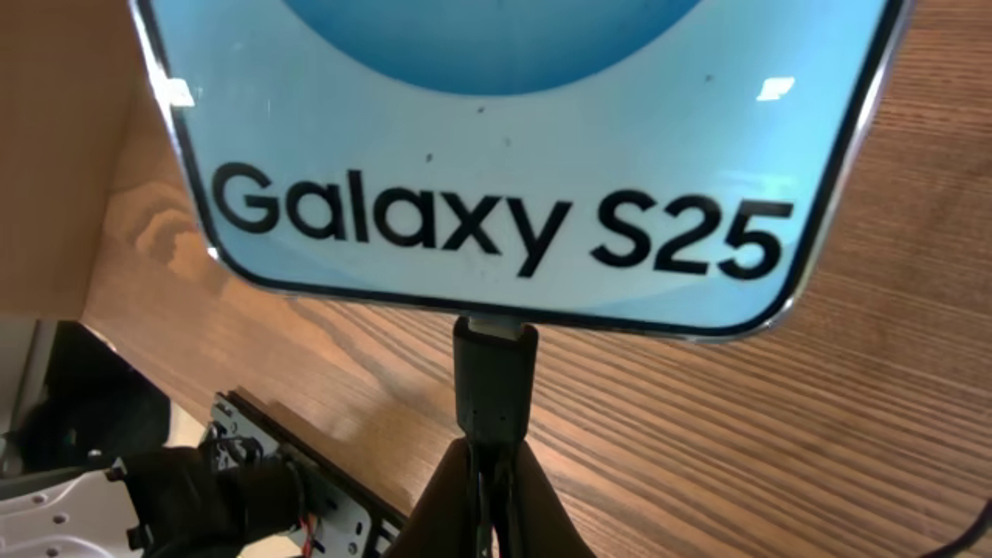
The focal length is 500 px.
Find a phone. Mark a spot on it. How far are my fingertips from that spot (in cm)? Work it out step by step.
Where the fingertips would meet: at (489, 462), depth ≈ 9.5 cm
Phone: at (555, 161), depth ≈ 5.1 cm
Ahead = object depth − fingertip depth = 5.1 − 9.5 = -4.4 cm
Right of the fingertips ≈ 0.7 cm
Down from the fingertips ≈ -4.7 cm
Total distance = √(ahead² + right² + down²) = √((-4.4)² + 0.7² + (-4.7)²) = 6.5 cm
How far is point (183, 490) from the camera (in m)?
0.335
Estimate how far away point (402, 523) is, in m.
0.393
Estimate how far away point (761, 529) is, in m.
0.277
